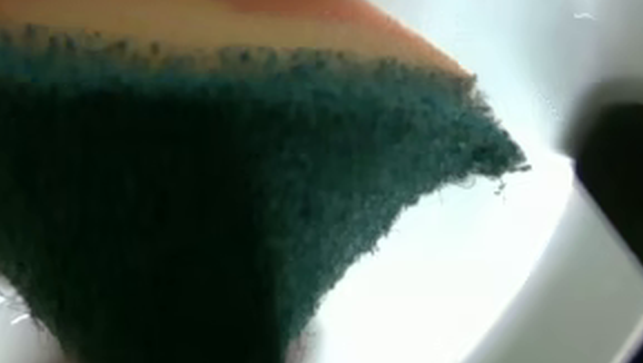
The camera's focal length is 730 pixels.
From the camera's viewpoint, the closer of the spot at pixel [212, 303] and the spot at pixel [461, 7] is the spot at pixel [212, 303].
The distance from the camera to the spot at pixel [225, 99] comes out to 6.0 centimetres.
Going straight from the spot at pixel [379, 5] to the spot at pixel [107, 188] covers 5.8 centimetres.
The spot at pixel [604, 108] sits 13.1 centimetres from the camera.
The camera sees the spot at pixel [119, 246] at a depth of 6.1 centimetres.
